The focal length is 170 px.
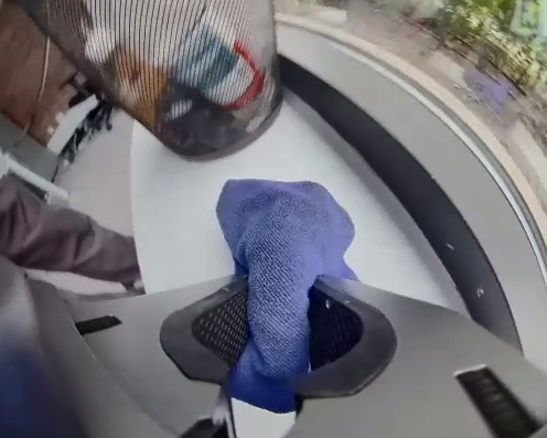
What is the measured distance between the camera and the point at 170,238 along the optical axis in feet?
0.55

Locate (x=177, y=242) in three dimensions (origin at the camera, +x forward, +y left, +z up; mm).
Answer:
(166, 102, -27)

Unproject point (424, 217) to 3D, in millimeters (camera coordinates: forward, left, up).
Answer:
(110, -122, -3)

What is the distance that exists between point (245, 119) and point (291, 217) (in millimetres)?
125

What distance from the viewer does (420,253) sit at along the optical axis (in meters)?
0.12

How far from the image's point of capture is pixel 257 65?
0.11m

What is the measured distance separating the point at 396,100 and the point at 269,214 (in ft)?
0.44

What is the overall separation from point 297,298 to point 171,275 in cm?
14.1

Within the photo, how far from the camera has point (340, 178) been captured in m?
0.14

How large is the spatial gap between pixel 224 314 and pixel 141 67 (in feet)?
0.58

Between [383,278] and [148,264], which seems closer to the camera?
[383,278]

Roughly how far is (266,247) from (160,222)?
0.16 meters

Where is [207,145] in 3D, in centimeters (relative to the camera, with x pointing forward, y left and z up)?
(16.4, 7.2, 7.8)

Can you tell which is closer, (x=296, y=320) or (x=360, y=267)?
(x=296, y=320)

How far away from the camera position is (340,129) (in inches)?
5.68

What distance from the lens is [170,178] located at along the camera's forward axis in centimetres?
19.1

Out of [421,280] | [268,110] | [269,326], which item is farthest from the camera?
[268,110]

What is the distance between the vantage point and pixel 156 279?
0.16 metres

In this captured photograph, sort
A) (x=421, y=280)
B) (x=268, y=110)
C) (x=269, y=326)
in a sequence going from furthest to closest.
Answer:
(x=268, y=110) > (x=421, y=280) > (x=269, y=326)

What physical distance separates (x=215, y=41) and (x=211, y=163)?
0.12 m

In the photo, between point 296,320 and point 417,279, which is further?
point 417,279

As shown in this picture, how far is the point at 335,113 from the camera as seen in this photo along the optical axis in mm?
133

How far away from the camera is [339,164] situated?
147mm
